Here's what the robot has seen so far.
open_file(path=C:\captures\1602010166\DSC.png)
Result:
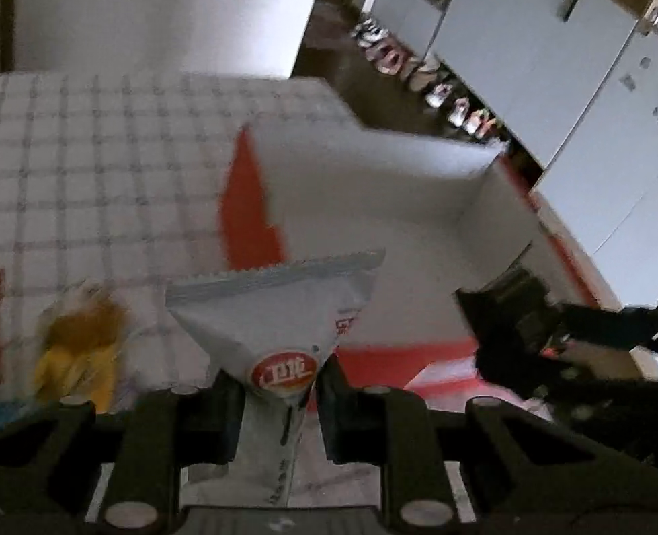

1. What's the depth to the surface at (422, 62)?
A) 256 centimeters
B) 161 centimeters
A)
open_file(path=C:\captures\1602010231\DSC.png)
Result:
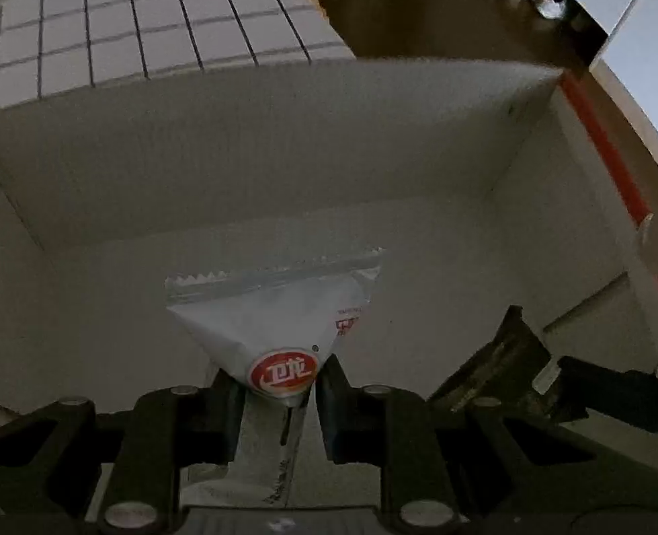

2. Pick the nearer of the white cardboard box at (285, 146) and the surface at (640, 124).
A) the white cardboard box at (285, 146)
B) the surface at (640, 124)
A)
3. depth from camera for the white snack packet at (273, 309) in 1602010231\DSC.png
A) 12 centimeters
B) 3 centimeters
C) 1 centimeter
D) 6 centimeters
A)
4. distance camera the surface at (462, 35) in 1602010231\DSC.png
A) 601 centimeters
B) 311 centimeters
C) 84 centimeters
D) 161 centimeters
D)
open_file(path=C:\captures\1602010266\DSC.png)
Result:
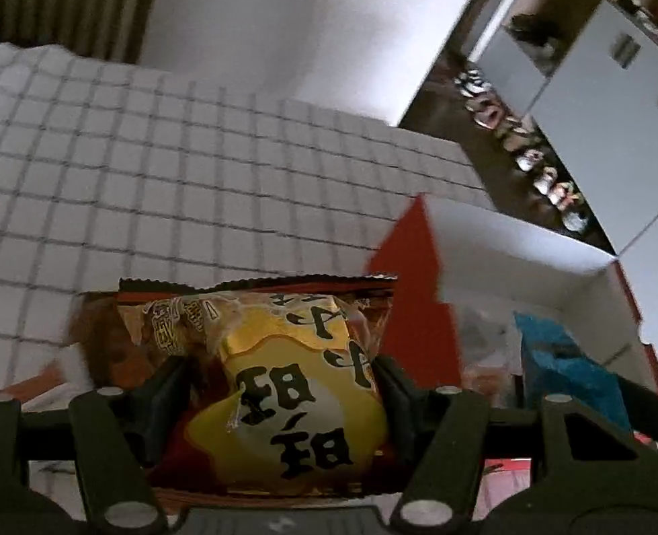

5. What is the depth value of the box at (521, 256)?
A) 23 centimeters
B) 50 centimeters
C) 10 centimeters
B)
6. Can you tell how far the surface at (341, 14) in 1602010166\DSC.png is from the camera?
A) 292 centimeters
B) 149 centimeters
A)
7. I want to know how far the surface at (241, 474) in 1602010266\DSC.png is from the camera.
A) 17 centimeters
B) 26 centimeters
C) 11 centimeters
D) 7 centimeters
C)
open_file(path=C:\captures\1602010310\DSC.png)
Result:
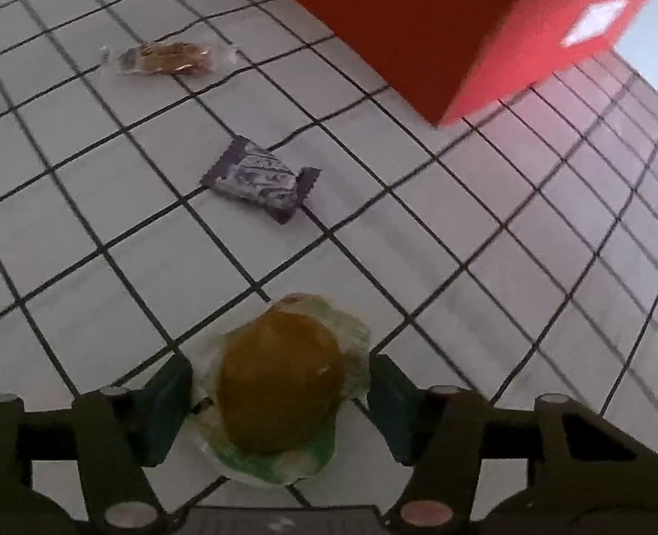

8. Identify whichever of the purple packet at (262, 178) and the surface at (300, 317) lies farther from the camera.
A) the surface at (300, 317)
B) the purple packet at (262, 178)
B)
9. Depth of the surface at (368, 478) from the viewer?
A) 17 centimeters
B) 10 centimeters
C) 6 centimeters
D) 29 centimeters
A)
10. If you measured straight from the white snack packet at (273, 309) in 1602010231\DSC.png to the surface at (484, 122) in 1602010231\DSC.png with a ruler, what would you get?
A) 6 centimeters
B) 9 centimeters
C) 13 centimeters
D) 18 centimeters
D)
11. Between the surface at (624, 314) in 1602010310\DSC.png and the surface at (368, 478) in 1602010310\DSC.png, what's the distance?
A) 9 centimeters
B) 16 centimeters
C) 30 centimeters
B)
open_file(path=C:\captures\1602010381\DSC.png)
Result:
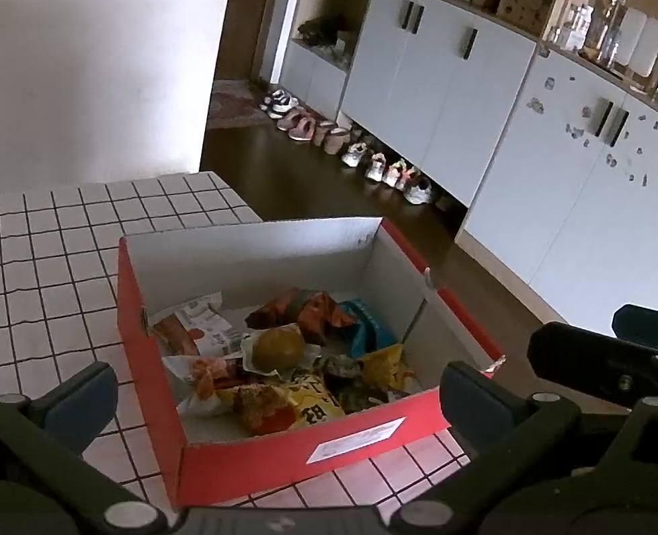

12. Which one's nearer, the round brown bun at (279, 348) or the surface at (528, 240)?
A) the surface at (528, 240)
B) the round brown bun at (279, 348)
B)
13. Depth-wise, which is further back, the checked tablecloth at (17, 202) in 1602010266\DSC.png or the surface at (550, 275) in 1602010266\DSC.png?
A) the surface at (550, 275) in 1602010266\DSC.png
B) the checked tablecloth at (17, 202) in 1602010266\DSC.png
A)
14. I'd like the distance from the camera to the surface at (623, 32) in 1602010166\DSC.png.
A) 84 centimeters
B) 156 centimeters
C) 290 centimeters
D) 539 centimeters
B)
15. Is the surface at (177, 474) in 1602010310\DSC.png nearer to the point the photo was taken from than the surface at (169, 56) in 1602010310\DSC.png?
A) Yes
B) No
A)
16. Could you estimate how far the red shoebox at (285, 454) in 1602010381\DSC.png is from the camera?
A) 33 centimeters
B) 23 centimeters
A)
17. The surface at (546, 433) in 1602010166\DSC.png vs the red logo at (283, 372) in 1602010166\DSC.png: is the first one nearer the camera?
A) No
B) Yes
B)
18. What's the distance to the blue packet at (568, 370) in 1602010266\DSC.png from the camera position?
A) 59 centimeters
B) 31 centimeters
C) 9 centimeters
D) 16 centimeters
D)
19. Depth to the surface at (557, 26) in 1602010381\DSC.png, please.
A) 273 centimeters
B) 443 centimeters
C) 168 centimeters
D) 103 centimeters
C)
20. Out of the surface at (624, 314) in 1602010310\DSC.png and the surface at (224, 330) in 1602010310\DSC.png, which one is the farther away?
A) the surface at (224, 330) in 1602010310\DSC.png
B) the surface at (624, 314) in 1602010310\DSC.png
B)
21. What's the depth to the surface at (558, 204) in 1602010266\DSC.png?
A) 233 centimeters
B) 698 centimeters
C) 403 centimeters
A)
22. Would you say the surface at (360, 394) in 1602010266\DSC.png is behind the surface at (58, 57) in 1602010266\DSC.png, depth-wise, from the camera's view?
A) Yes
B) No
B)
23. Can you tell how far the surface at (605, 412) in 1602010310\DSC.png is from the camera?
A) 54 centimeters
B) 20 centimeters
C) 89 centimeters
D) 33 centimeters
B)
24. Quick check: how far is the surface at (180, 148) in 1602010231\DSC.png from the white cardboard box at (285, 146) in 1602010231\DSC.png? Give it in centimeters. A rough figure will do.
5 centimeters
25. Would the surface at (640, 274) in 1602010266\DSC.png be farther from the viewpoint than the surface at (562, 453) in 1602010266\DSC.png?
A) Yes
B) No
A)
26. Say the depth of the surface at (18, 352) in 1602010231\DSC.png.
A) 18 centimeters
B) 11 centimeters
A)
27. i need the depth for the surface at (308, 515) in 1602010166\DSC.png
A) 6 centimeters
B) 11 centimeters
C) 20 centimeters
A)
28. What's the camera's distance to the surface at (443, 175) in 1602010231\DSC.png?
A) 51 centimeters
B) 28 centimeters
B)
